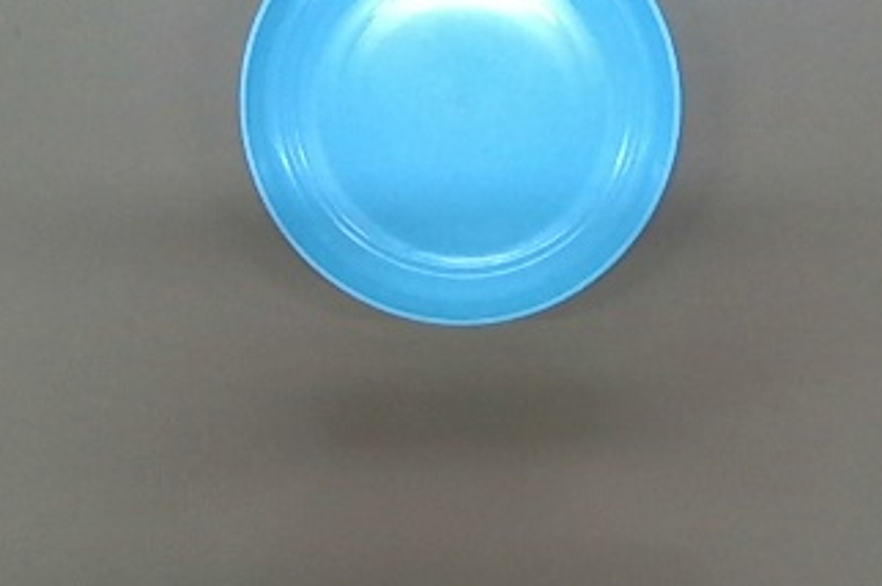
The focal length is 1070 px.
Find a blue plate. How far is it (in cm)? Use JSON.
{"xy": [464, 72], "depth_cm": 49.1}
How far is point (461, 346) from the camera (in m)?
0.53
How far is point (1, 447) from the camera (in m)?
0.54
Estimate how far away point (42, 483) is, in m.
0.55
